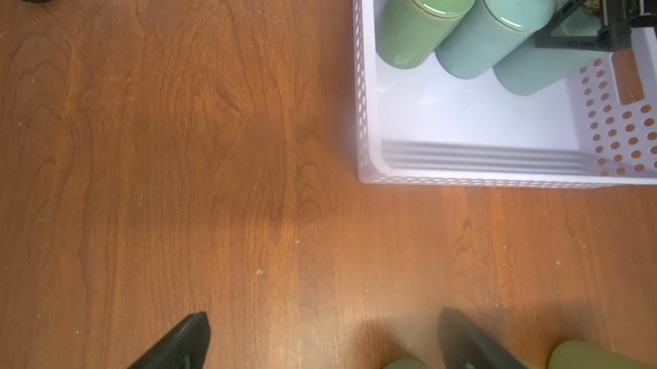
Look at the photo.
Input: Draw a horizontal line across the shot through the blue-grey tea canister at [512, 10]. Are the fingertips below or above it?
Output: In the shot, the fingertips are below the blue-grey tea canister at [512, 10].
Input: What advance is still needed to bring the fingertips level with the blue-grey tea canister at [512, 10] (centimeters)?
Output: About 21.9 centimeters, forward only.
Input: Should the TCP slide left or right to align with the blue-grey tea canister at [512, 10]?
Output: right
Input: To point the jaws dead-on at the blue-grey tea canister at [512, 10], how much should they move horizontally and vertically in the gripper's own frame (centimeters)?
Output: Move 17.9 centimeters to the right and 11.5 centimeters up.
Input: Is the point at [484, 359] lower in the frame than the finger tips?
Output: Yes.
